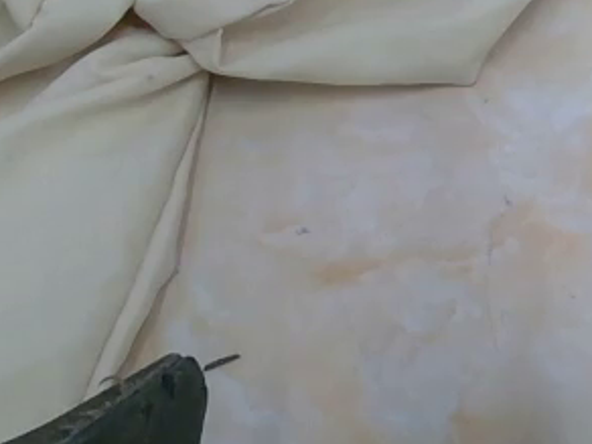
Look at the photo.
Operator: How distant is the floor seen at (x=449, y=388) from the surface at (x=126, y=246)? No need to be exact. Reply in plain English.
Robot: The vector from the surface at (x=126, y=246) to the floor seen at (x=449, y=388) has a length of 10cm.
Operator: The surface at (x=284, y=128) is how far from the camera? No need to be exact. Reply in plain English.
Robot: The estimated depth of the surface at (x=284, y=128) from the camera is 27cm.
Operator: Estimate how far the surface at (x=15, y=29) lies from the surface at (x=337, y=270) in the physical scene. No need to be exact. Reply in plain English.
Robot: The distance separating the surface at (x=337, y=270) and the surface at (x=15, y=29) is roughly 13cm.
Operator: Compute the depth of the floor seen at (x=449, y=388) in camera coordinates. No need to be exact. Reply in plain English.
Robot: The z-distance from the camera to the floor seen at (x=449, y=388) is 21cm.
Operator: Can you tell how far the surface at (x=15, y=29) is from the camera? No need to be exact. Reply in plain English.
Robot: The surface at (x=15, y=29) lies at roughly 29cm from the camera.
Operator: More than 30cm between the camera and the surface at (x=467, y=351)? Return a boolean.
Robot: False
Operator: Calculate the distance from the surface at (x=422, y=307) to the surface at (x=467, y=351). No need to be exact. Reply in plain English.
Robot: The 3D distance between the surface at (x=422, y=307) and the surface at (x=467, y=351) comes to 2cm.
